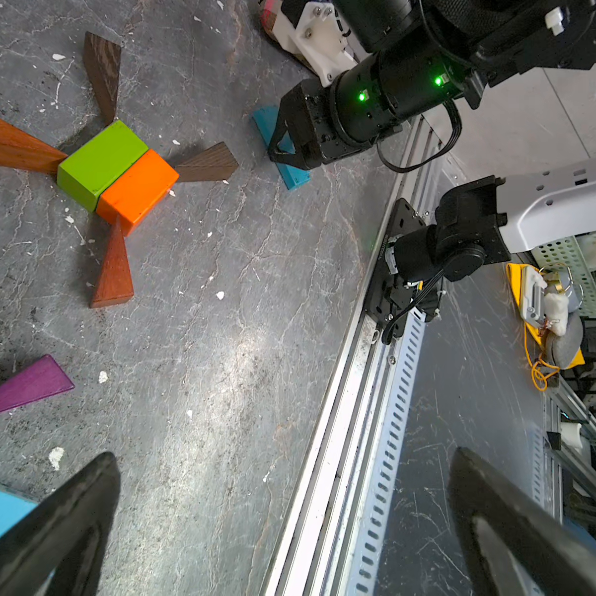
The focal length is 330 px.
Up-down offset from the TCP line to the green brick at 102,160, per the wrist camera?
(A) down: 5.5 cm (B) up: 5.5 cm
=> B
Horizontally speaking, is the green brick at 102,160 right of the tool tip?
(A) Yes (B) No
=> B
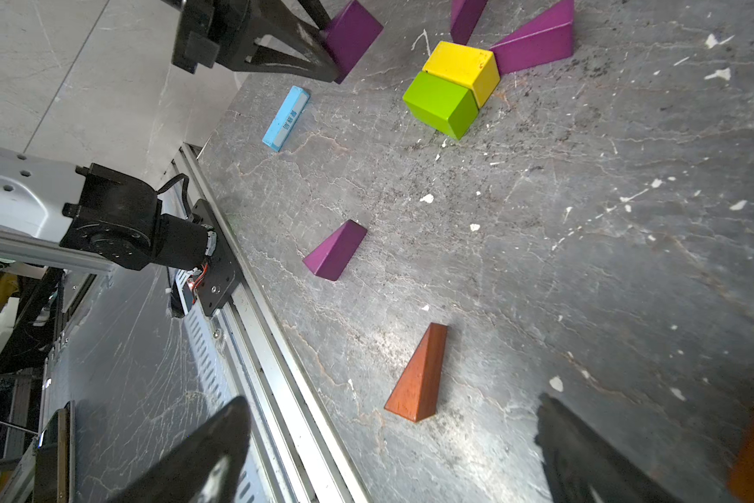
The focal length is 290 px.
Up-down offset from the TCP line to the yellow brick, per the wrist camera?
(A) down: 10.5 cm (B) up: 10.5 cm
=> B
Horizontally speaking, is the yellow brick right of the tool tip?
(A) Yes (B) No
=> A
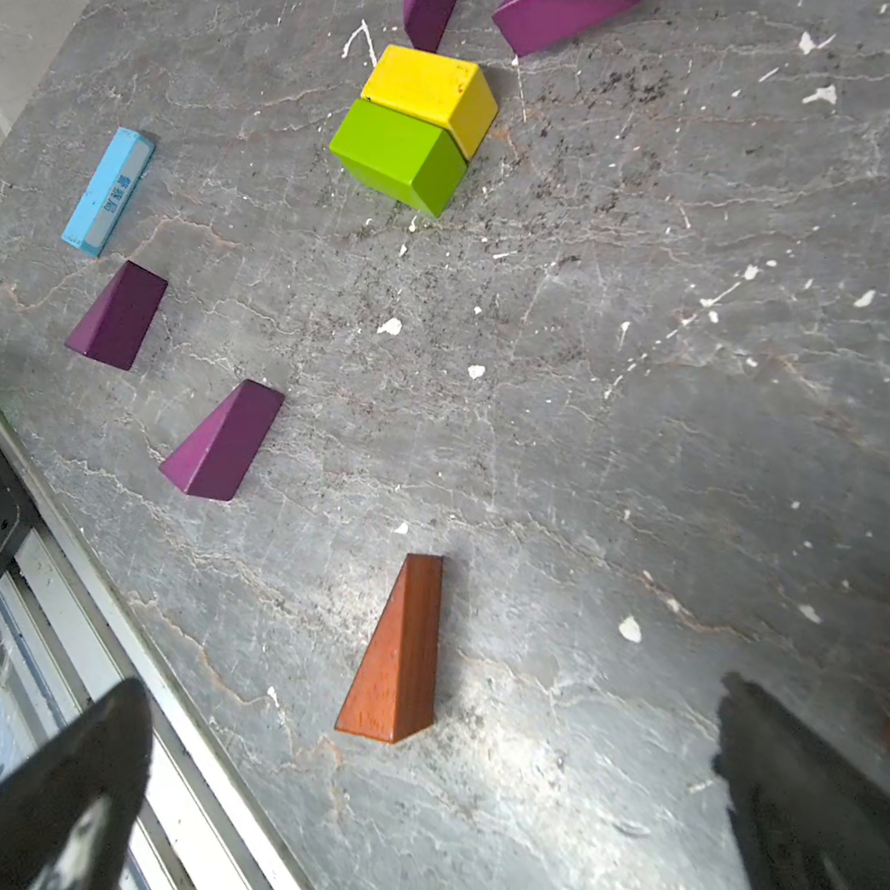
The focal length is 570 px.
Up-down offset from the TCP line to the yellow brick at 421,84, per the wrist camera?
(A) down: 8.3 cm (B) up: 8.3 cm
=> B
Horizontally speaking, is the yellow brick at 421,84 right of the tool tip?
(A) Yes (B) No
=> B
